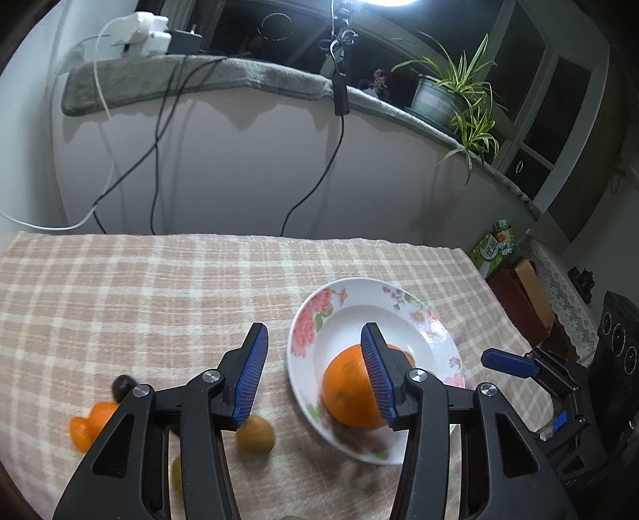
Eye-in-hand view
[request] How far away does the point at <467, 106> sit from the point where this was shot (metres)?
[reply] 0.380 m
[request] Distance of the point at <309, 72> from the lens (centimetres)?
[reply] 30.7 cm
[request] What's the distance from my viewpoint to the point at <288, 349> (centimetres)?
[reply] 16.8 cm
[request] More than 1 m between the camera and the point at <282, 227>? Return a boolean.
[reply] false
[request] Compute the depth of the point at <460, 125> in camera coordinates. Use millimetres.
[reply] 319 mm
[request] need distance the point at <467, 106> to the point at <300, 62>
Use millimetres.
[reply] 369 mm
